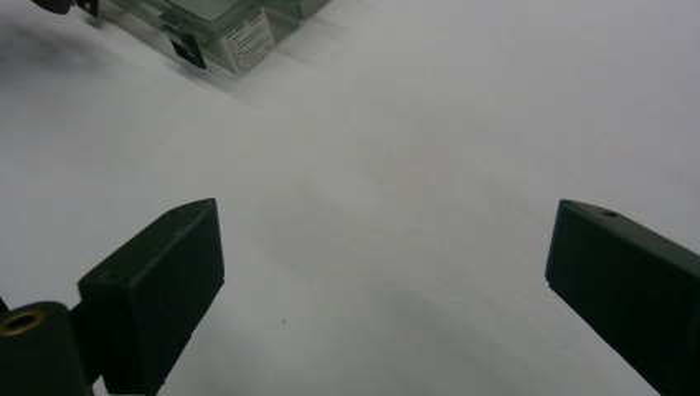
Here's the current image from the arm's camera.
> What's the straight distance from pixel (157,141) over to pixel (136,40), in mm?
106 mm
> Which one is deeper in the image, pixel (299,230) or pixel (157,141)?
pixel (157,141)
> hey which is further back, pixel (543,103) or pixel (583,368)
pixel (543,103)
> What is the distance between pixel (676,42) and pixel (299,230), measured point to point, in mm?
244 mm
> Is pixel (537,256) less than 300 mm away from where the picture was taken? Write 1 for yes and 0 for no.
1
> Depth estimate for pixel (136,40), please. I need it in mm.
268 mm
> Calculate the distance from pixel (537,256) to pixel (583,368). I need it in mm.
47 mm
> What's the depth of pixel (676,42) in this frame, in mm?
210 mm
